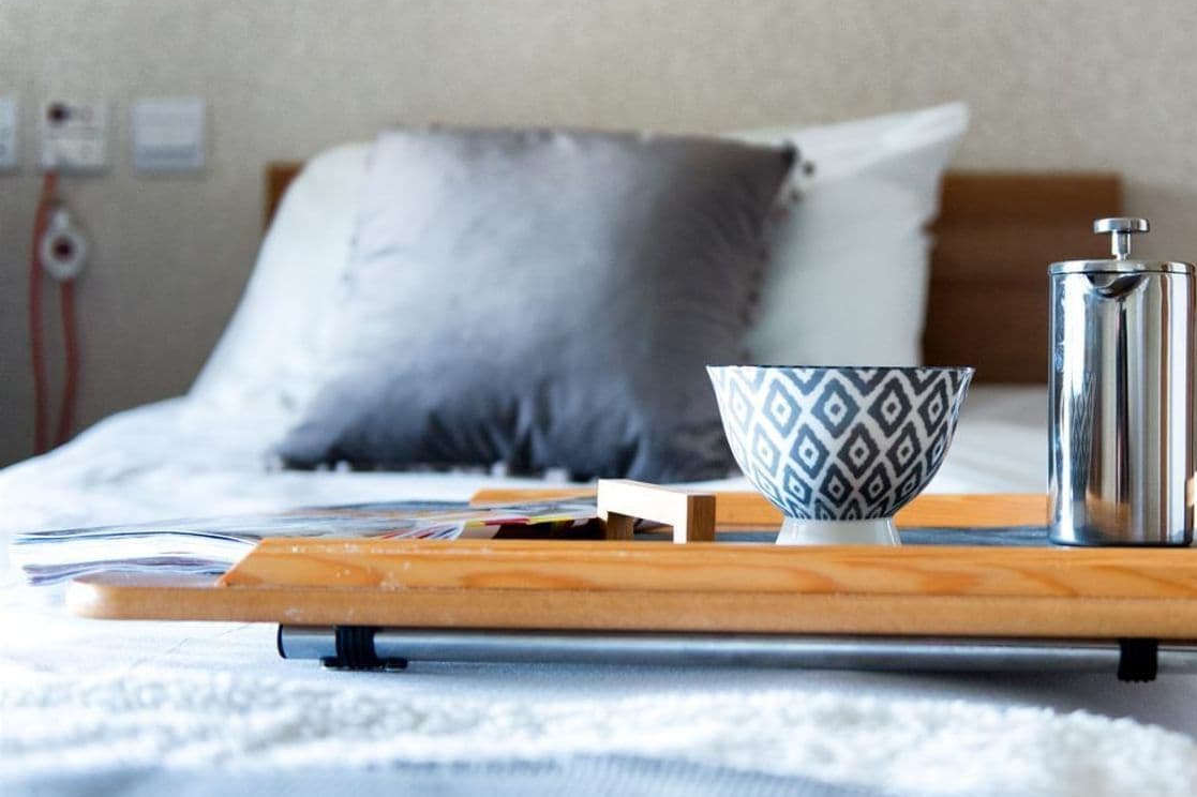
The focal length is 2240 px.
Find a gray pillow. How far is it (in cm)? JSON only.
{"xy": [544, 305], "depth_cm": 191.4}
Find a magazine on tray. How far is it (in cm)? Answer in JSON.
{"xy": [259, 526], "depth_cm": 135.6}
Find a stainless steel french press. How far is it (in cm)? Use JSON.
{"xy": [1120, 396], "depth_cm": 133.7}
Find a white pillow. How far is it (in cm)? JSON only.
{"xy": [802, 289], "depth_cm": 210.5}
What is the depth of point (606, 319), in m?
1.92
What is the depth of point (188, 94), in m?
2.50
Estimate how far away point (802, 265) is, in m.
2.13
